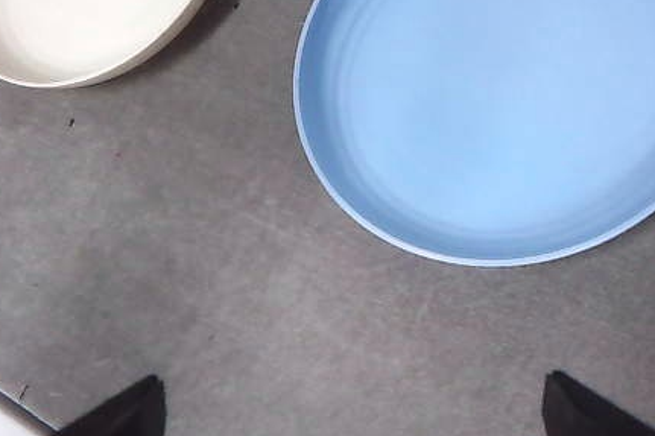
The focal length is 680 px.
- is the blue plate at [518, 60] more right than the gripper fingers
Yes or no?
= Yes.
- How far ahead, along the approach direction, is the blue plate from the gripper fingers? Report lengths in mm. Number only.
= 237
